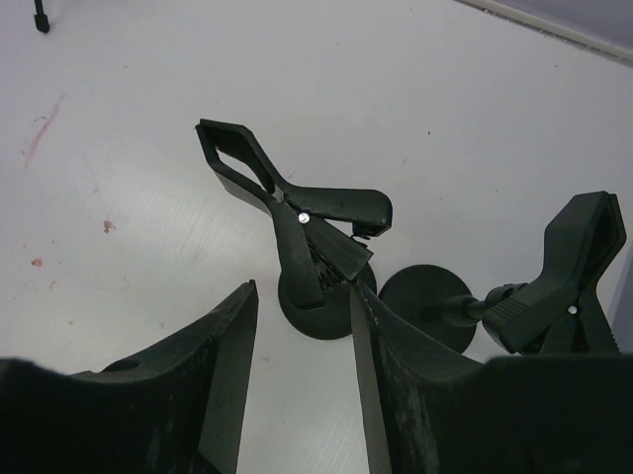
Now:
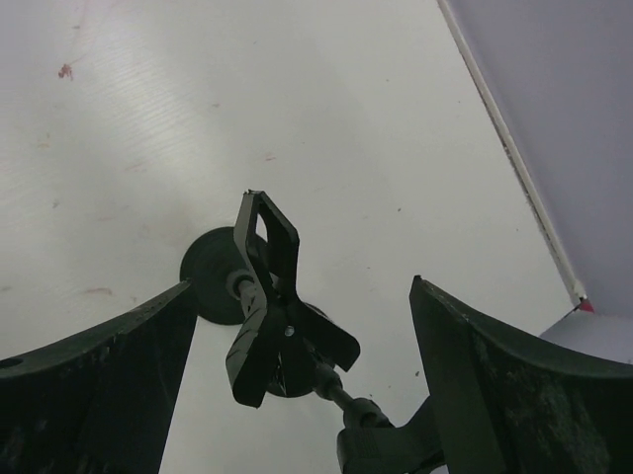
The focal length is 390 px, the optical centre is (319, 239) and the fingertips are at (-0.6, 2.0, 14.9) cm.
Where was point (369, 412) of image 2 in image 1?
[507, 289]
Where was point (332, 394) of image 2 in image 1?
[472, 312]
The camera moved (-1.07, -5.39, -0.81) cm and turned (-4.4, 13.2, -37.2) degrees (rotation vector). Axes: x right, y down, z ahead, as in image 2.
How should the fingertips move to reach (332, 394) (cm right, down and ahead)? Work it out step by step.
Same point in image 1: (472, 312)
Lens distortion: small
With the camera's turn undone = (472, 312) rotated by (4.4, -13.2, 37.2) degrees = (319, 326)
Disparity in y = 326 − 394 = -68 px
Pixels from centre = 326 − 239 = 87 px
Depth = (focal length × move down − pixels from centre × move ahead) ÷ disparity = (390 × (-5.39) − 87 × (-0.81)) ÷ (-68) = (-2102.1 − (-70.47)) ÷ (-68) = -2031.63 ÷ (-68) = 29.9 cm
Right of the camera ≈ 1.1 cm
Down from the camera ≈ 12.0 cm
From the fingertips = (right, down, depth) − fingertips = (1.1, 12.0, 29.9) − (-0.6, 2.0, 14.9) = (1.7, 10.0, 15.0) cm
Between the fingers? no
